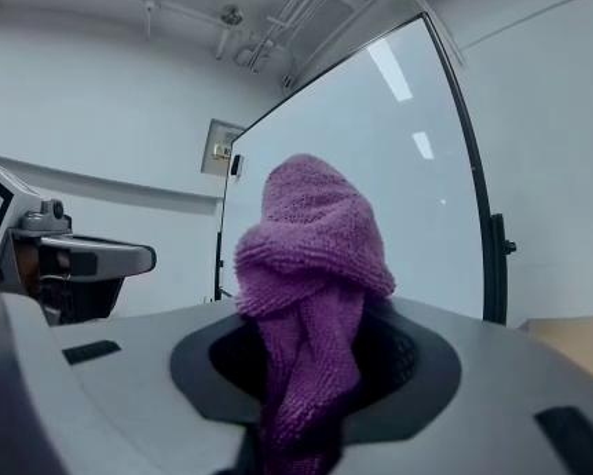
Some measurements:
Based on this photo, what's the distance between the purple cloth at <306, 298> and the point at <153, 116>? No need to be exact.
About 2.2 m
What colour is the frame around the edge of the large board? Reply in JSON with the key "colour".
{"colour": "black"}
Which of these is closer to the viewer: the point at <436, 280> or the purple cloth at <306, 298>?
The purple cloth at <306, 298>
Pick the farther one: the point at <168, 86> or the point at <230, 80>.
The point at <230, 80>
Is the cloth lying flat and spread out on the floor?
No, it's bunched up and held by the gripper.
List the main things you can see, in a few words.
Cloth, gripper, whiteboard, robotic equipment, walls, ceiling pipes
